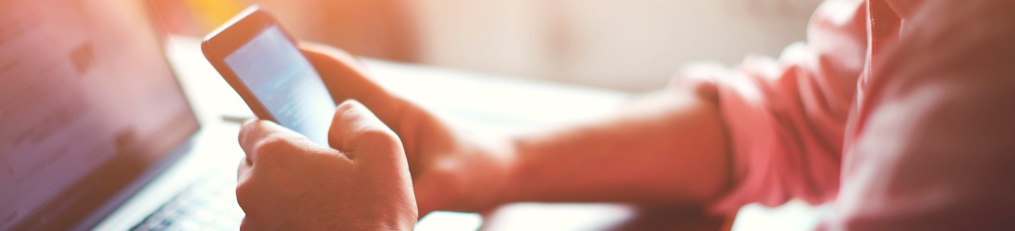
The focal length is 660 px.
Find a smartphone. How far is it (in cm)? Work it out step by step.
Location: (271, 73)
Edges: (223, 25), (327, 145)
Size in the image = √((327 - 223)² + (145 - 25)²) = 159 px
Real size ≈ 9.8 cm
Depth = focal length · real size / size in the image = 660 · 9.8 / 159 = 40.7 cm
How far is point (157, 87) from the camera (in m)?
0.494
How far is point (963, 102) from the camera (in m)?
0.288
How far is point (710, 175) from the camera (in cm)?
50.4
